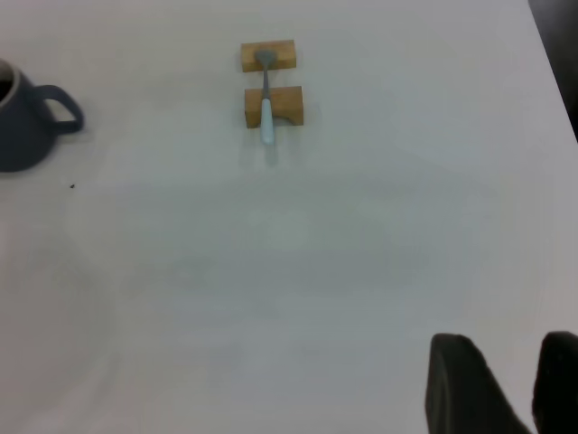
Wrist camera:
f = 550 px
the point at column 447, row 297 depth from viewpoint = 0.499 m
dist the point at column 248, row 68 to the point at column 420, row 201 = 0.247 m
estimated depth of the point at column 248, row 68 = 0.628 m
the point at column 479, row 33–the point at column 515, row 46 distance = 0.044 m
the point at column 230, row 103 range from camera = 0.609 m
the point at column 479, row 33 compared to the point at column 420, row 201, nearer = the point at column 420, row 201
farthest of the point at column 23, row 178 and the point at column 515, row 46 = the point at column 515, row 46
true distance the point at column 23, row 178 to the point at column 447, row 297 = 0.429 m
